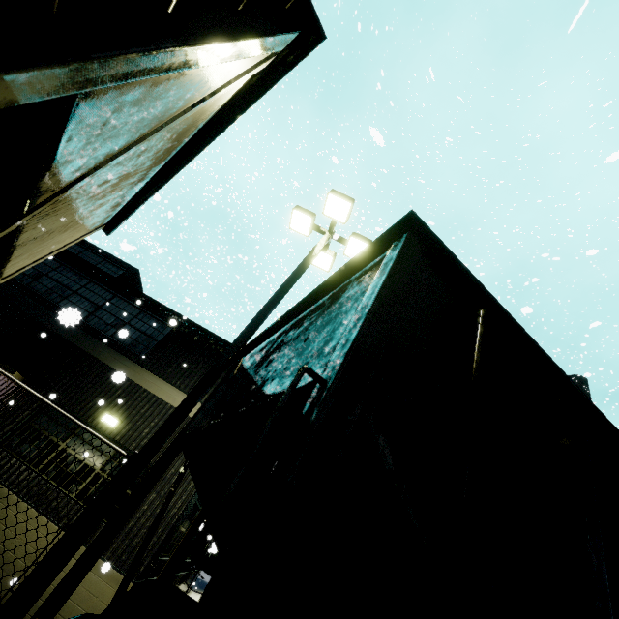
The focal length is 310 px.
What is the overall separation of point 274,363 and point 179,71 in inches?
64.5

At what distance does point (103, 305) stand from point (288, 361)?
39.1ft

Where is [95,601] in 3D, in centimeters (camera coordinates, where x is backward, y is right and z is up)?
(-659, -456, -621)

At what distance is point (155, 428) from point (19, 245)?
27.4ft

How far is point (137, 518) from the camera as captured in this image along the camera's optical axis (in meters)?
7.57

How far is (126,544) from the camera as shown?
7.25 meters

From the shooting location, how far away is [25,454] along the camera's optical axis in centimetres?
805

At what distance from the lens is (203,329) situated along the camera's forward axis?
11.1m

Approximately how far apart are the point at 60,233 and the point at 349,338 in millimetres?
2426

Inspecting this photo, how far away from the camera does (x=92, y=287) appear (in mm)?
11609

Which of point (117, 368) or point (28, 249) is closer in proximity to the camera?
point (28, 249)

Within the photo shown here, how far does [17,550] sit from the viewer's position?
22.4 ft

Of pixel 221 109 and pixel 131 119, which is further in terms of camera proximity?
pixel 221 109

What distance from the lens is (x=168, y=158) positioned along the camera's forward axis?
2.23 m

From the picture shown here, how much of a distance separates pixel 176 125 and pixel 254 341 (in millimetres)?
2243

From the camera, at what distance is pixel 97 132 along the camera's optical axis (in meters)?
1.15

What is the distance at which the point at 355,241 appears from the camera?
8375 mm

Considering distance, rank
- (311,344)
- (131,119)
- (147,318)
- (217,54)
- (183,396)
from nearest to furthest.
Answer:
1. (217,54)
2. (131,119)
3. (311,344)
4. (183,396)
5. (147,318)

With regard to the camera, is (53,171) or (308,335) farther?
(308,335)

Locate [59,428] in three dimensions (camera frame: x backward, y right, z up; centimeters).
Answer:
(-855, -691, -330)

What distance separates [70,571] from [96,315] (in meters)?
10.3

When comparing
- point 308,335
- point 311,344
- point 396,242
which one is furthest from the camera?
point 308,335

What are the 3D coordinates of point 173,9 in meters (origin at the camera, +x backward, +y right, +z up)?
(-0.92, -0.40, 0.89)
